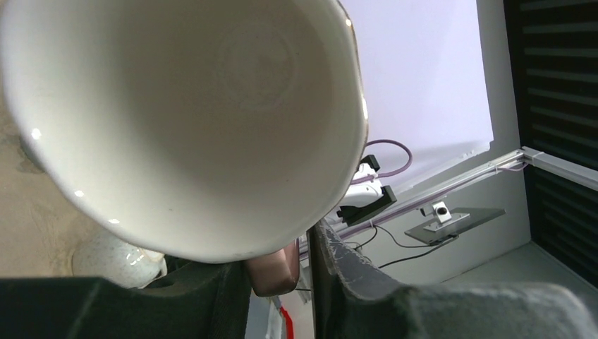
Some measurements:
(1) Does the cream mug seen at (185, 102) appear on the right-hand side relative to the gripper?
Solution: No.
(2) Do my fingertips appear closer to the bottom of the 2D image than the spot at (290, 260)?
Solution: No.
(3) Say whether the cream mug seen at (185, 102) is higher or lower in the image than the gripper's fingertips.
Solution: Higher.
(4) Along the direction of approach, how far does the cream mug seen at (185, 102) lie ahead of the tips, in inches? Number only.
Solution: 0.5
